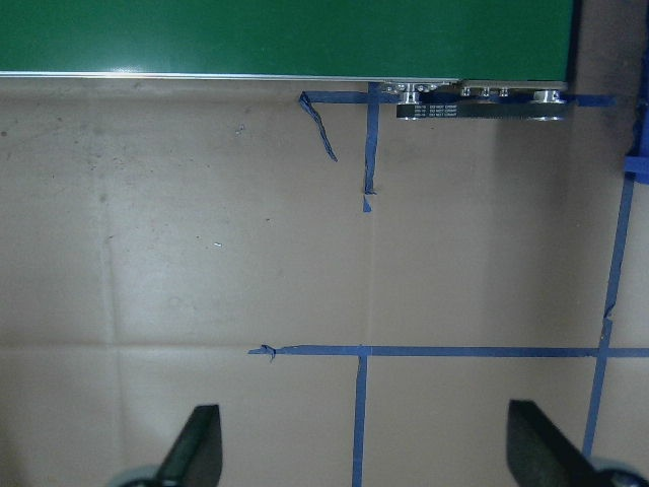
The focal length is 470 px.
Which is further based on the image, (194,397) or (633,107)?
(194,397)

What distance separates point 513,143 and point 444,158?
0.063 m

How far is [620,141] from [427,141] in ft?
0.577

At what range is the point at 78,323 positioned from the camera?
46.0 cm

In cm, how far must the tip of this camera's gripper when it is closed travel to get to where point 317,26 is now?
27.7

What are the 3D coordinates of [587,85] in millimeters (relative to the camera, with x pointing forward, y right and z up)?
(415, 231, 140)

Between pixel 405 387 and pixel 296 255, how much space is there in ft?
0.576

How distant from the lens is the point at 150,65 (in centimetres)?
34.0

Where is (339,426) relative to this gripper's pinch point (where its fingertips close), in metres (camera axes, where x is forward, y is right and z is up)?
(0.328, 0.001, -0.132)

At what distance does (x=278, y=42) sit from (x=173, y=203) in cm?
17.9

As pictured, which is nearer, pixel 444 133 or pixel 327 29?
pixel 327 29

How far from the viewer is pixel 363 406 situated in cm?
48.3

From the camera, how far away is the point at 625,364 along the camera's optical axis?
477mm

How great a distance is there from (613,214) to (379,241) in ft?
0.723

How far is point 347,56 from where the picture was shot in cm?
34.1

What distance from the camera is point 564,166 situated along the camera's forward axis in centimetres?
43.1

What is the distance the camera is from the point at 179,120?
1.372 feet

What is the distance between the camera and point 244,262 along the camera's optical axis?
0.448 meters

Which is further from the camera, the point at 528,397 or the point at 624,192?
the point at 528,397

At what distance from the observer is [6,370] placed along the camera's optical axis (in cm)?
47.0

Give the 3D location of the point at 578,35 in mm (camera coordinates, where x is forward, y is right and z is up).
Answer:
(406, 218, 180)

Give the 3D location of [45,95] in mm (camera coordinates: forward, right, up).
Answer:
(412, -247, 130)

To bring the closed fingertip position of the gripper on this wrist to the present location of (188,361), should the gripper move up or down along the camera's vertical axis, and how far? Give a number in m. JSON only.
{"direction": "down", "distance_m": 0.060}

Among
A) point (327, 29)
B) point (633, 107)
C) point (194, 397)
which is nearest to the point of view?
point (327, 29)

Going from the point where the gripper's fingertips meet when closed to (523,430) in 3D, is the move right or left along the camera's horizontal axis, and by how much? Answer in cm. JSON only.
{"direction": "right", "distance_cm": 4.4}

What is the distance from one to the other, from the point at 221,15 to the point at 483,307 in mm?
344

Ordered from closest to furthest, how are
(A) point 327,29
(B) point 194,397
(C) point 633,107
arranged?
(A) point 327,29 < (C) point 633,107 < (B) point 194,397
